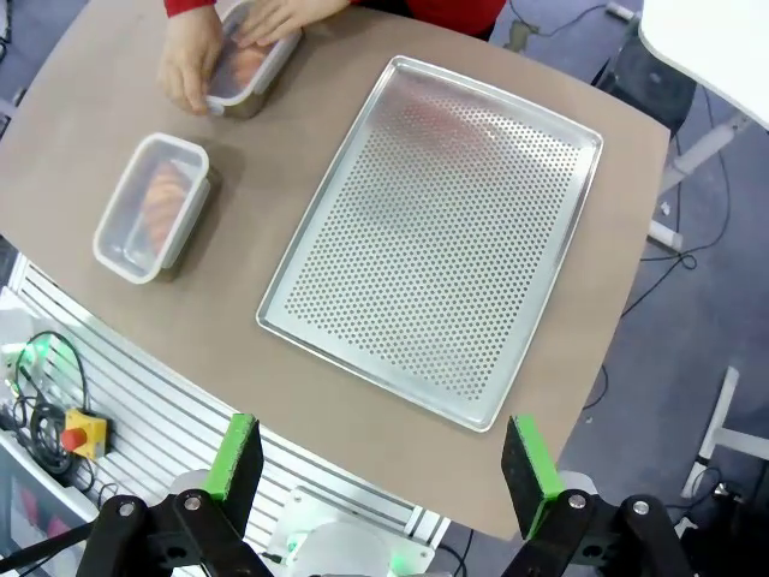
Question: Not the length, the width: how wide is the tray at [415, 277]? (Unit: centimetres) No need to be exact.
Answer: The tray at [415, 277]: about 31 cm.

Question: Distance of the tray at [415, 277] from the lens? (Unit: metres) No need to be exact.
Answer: Somewhere near 0.51 m.

